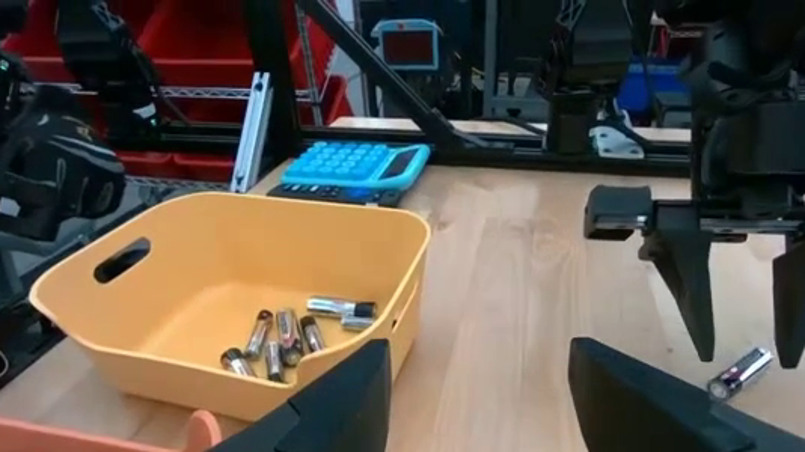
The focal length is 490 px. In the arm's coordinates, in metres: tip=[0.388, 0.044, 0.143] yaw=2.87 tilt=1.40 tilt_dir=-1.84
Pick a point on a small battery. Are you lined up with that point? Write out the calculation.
Small battery: pixel (728, 383)
Going straight down, the gripper lands: below the picture
Gap right in the picture ≈ 0.151 m
Gap up in the picture ≈ 0.122 m
Picture right, in the arm's axes = (cos(yaw), sin(yaw)) = (cos(2.87), sin(2.87)) = (-0.963, 0.268)
Picture up, in the arm's axes = (-sin(yaw), cos(yaw)) = (-0.268, -0.963)
Move = gap right × picture right + gap up × picture up = 0.151 × (-0.963, 0.268) + 0.122 × (-0.268, -0.963) = (-0.178, -0.077) m
New position = tip + move = (0.388, 0.044) + (-0.178, -0.077) = (0.210, -0.033) m
Distance to move = √((-0.178)² + (-0.077)²) = 0.194 m
Lined up (within 0.02 m)? 0.194 ≥ 0.02, so no
